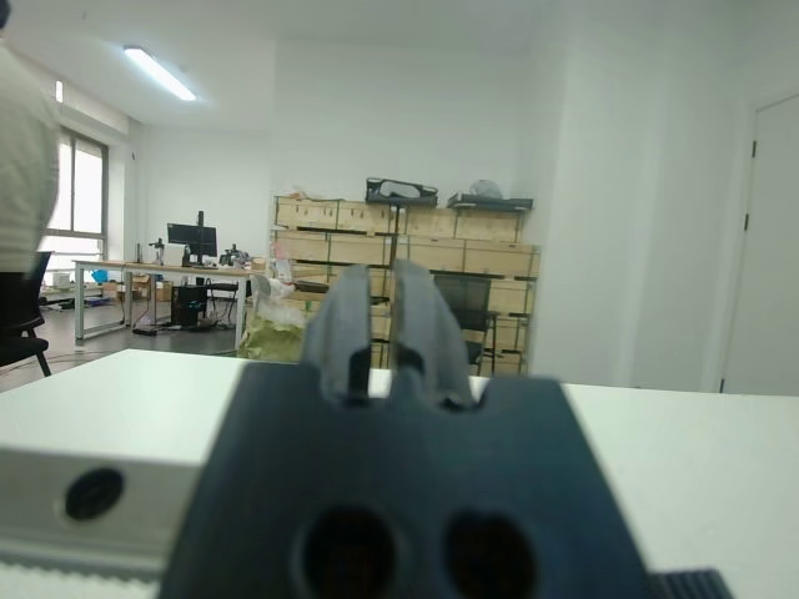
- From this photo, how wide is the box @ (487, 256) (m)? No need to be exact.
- 0.21 m
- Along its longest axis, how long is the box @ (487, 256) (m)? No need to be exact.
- 0.43 m
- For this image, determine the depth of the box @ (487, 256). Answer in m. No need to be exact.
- 2.47 m
